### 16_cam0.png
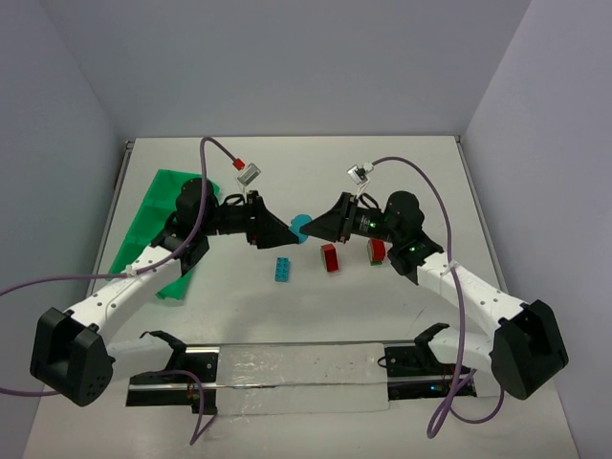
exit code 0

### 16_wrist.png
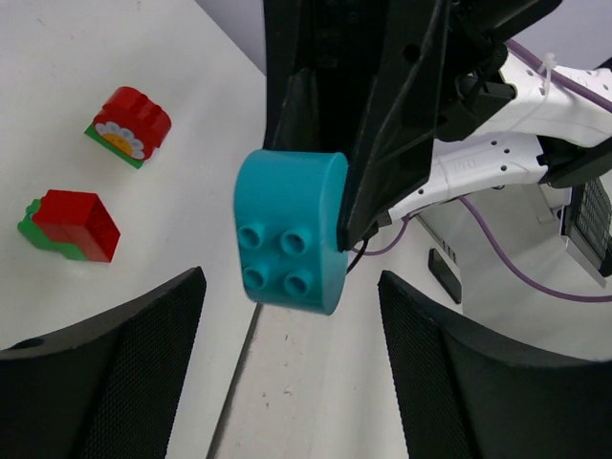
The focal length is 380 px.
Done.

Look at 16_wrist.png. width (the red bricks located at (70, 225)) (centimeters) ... 5
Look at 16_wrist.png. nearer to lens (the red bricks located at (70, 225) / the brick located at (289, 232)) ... brick
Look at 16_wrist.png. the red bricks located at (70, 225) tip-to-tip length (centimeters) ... 7
